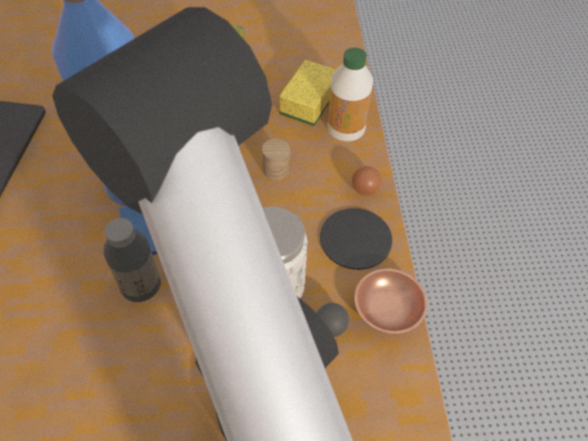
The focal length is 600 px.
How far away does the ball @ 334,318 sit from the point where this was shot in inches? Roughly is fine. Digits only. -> 26
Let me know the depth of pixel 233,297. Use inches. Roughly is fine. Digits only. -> 12
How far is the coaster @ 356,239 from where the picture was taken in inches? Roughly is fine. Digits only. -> 30
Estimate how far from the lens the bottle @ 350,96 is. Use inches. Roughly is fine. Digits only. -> 32
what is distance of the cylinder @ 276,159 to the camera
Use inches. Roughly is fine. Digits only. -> 31
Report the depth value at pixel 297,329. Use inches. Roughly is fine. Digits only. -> 13
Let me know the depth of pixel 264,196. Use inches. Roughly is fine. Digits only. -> 32
